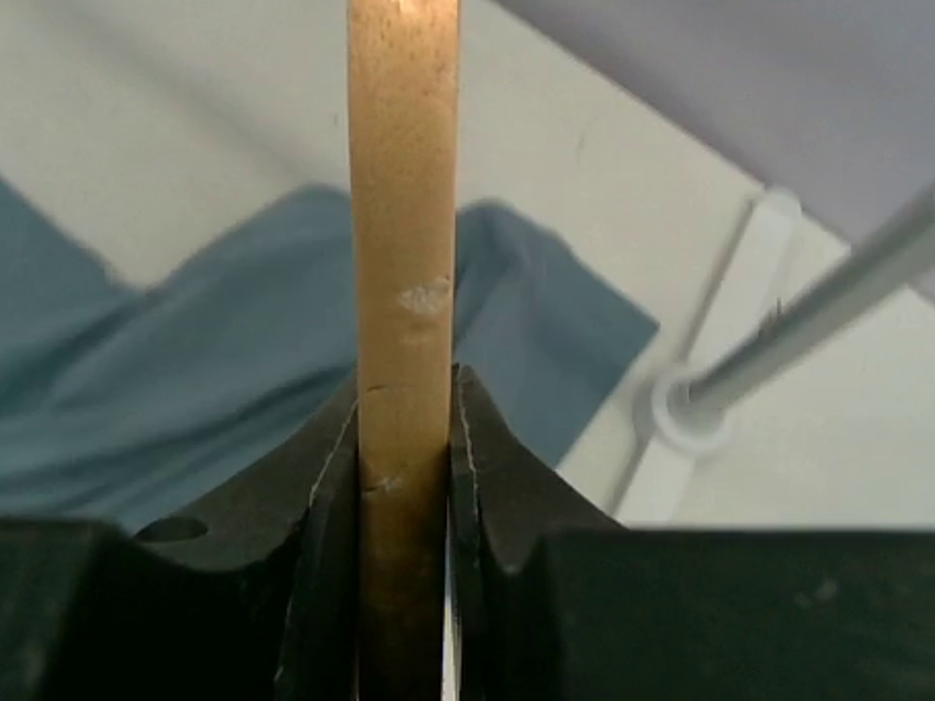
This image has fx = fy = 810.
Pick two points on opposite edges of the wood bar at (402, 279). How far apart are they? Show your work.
Actual size: about 1.1 cm
Endpoints: (356, 279), (454, 281)
Size in pixels = sqrt((454 - 356)^2 + (281 - 279)^2) = 98 px
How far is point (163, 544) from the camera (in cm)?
6.9
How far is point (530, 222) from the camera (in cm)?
52.5
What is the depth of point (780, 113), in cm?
55.7
